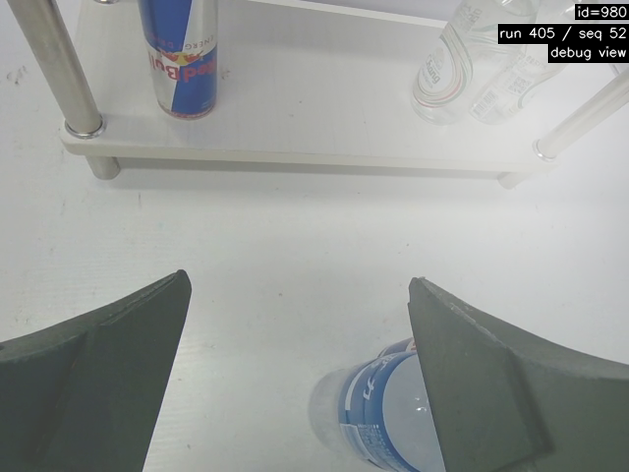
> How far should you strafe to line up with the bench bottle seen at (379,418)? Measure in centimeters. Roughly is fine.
right: 4
